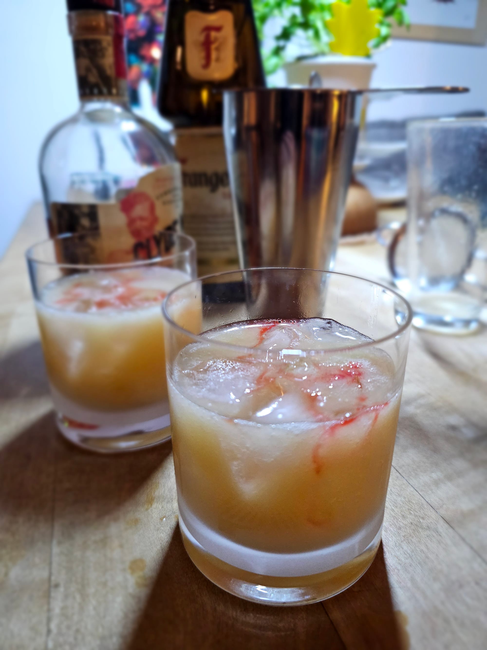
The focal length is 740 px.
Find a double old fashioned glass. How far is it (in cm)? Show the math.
Pixel: (282, 427)
Edges: (280, 604), (287, 268)
Span in the image = sqrt((287 - 280)**2 + (604 - 268)**2) = 336 px
Real span ~ 11.8 cm
Distance = focal length * real span / span in the image = 740 * 11.8 / 336 = 26.0 cm
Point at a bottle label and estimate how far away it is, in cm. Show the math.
Pixel: (207, 199)
Edges: (197, 129), (217, 270)
Span in the image = sqrt((217 - 197)**2 + (270 - 129)**2) = 142 px
Real span ~ 9.3 cm
Distance = focal length * real span / span in the image = 740 * 9.3 / 142 = 48.5 cm
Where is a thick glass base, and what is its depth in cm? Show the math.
Pixel: (277, 583)
Edges: (195, 565), (355, 581)
Span in the image = sqrt((355 - 195)**2 + (581 - 565)**2) = 161 px
Real span ~ 5.8 cm
Distance = focal length * real span / span in the image = 740 * 5.8 / 161 = 26.7 cm
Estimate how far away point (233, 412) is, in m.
0.25
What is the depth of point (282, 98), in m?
0.40
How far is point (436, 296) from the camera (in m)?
0.49
